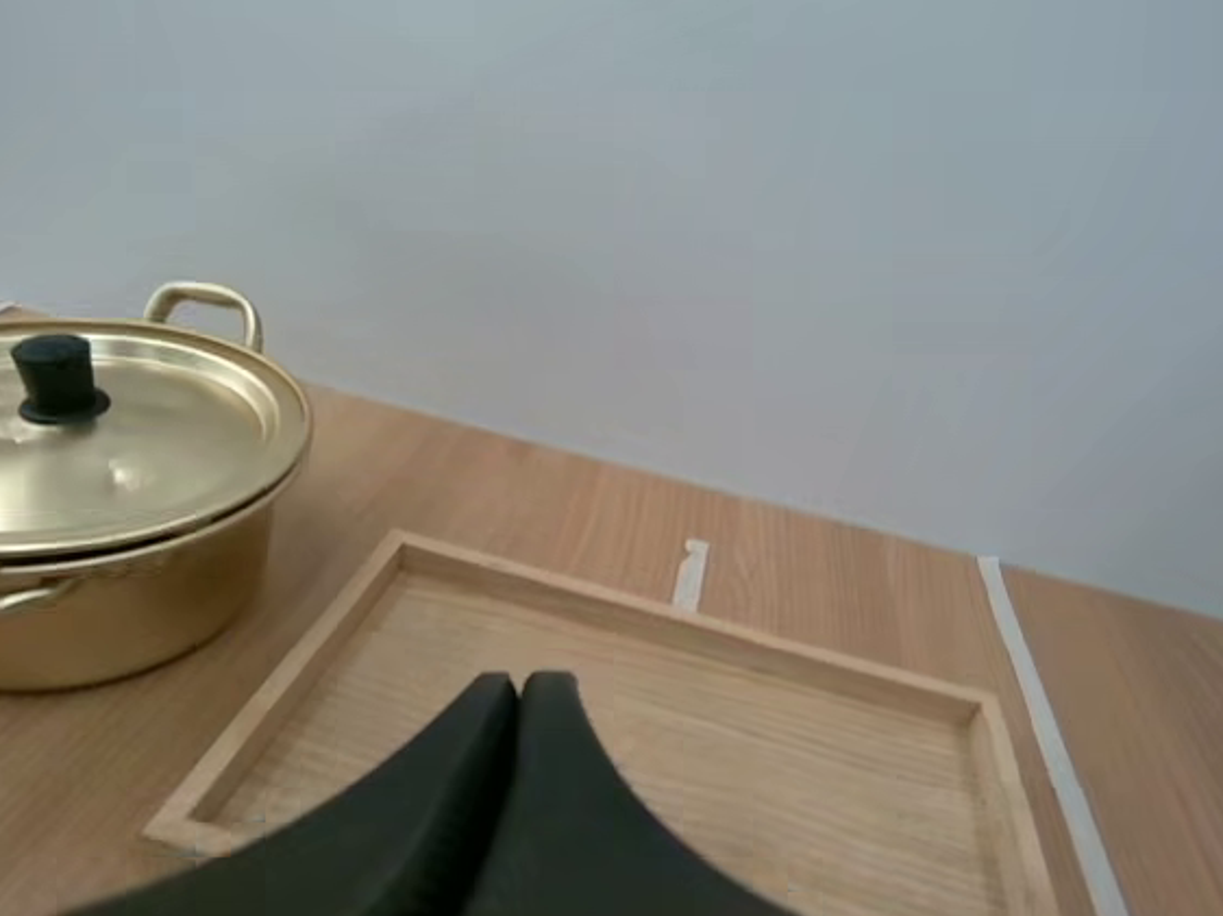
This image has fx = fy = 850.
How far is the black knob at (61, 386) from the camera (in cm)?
28.3
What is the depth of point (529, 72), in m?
0.399
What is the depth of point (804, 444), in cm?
46.4
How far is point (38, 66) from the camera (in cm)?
44.5
